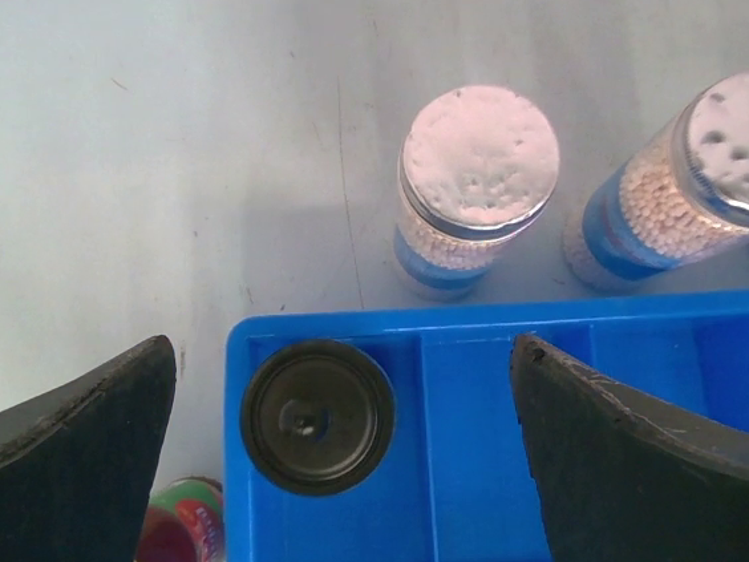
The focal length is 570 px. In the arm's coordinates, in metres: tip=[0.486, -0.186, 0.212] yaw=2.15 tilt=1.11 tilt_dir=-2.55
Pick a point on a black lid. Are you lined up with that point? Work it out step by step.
Black lid: at (315, 412)
Where the gripper would land if lowered vertically: (352, 373)
Gap right in the image ≈ -0.014 m
Gap up in the image ≈ -0.016 m
Image right, in the arm's axes = (cos(yaw), sin(yaw)) = (cos(2.15), sin(2.15)) = (-0.547, 0.837)
Image up, in the arm's axes = (-sin(yaw), cos(yaw)) = (-0.837, -0.547)
Move = gap right × image right + gap up × image up = -0.014 × (-0.547, 0.837) + (-0.016) × (-0.837, -0.547) = (0.021, -0.003) m
Goal = tip + move = (0.486, -0.186) + (0.021, -0.003) = (0.507, -0.189) m
Length of the move = √(0.021² + (-0.003)²) = 0.021 m
Lined up (within 0.02 m)? 0.021 ≥ 0.02, so no
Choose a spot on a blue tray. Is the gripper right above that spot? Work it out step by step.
Blue tray: at (429, 533)
Where the gripper would land if lowered vertically: (352, 373)
Gap right in the image ≈ 0.036 m
Gap up in the image ≈ -0.073 m
Image right, in the arm's axes = (cos(yaw), sin(yaw)) = (cos(2.15), sin(2.15)) = (-0.547, 0.837)
Image up, in the arm's axes = (-sin(yaw), cos(yaw)) = (-0.837, -0.547)
Move = gap right × image right + gap up × image up = 0.036 × (-0.547, 0.837) + (-0.073) × (-0.837, -0.547) = (0.041, 0.070) m
Goal = tip + move = (0.486, -0.186) + (0.041, 0.070) = (0.527, -0.116) m
Length of the move = √(0.041² + 0.070²) = 0.081 m
Lined up (within 0.02 m)? 0.081 ≥ 0.02, so no
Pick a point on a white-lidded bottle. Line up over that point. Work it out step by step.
White-lidded bottle: at (745, 164)
Where the gripper would land if lowered vertically: (352, 373)
Gap right in the image ≈ 0.141 m
Gap up in the image ≈ 0.068 m
Image right, in the arm's axes = (cos(yaw), sin(yaw)) = (cos(2.15), sin(2.15)) = (-0.547, 0.837)
Image up, in the arm's axes = (-sin(yaw), cos(yaw)) = (-0.837, -0.547)
Move = gap right × image right + gap up × image up = 0.141 × (-0.547, 0.837) + 0.068 × (-0.837, -0.547) = (-0.134, 0.081) m
Goal = tip + move = (0.486, -0.186) + (-0.134, 0.081) = (0.352, -0.105) m
Length of the move = √((-0.134)² + 0.081²) = 0.157 m
Lined up already (within 0.02 m)? 0.157 ≥ 0.02, so no
